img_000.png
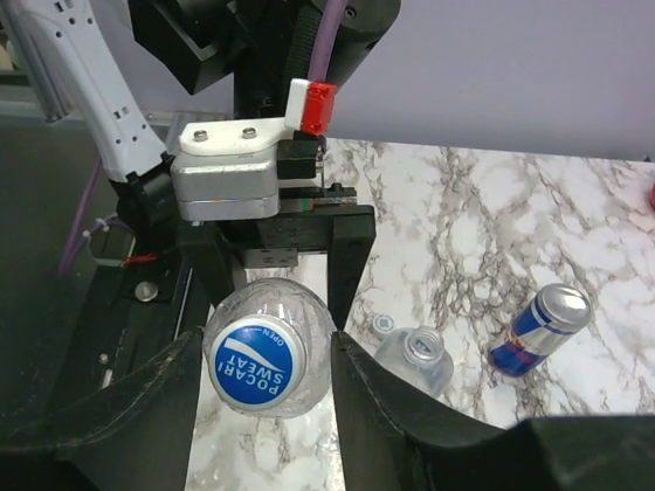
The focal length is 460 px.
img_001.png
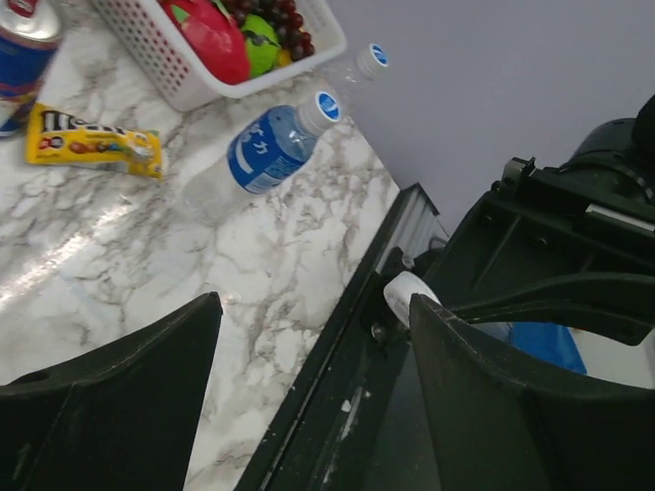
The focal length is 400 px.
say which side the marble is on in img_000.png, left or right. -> right
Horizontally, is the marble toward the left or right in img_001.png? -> left
